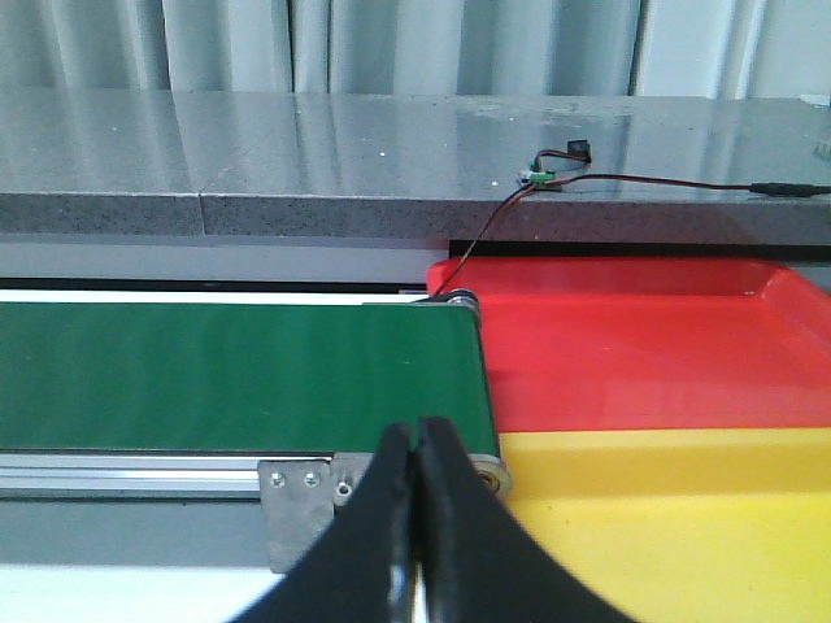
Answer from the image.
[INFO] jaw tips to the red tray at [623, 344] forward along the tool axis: 372 millimeters
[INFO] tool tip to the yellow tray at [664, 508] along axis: 193 millimeters
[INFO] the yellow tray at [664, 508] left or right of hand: right
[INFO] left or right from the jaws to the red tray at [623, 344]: right
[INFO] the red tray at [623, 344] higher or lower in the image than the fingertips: higher
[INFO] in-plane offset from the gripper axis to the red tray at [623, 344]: right by 165 millimeters, down by 146 millimeters
